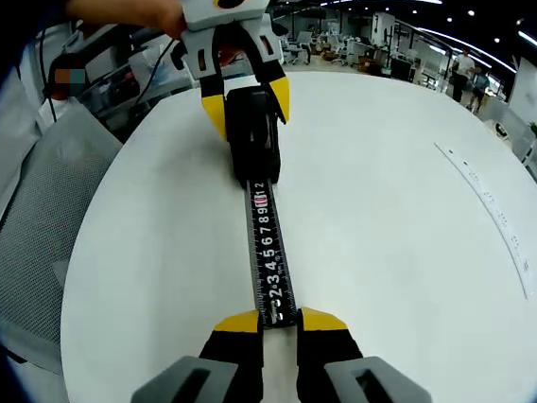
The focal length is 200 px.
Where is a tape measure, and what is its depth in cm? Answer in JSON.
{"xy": [274, 297], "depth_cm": 11.9}
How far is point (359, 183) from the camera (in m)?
0.197
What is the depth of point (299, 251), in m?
0.155
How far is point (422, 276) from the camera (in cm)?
13.4
